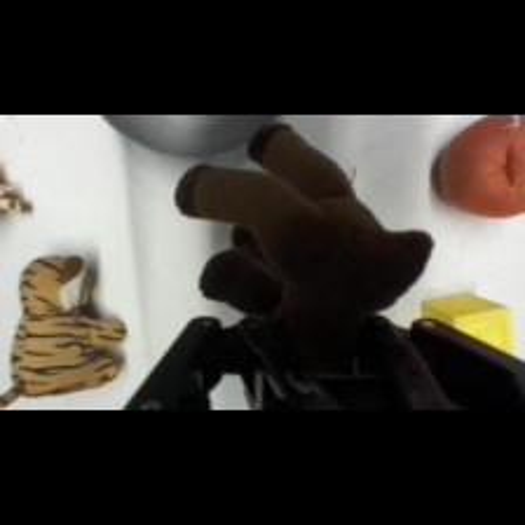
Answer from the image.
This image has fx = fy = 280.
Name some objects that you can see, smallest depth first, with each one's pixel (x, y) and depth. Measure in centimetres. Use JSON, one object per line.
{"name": "orange round plush", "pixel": [483, 167], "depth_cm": 24.5}
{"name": "tiger plush toy", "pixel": [57, 350], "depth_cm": 25.6}
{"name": "gray metal bowl", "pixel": [174, 134], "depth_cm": 26.1}
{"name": "yellow cube", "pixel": [481, 319], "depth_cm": 27.9}

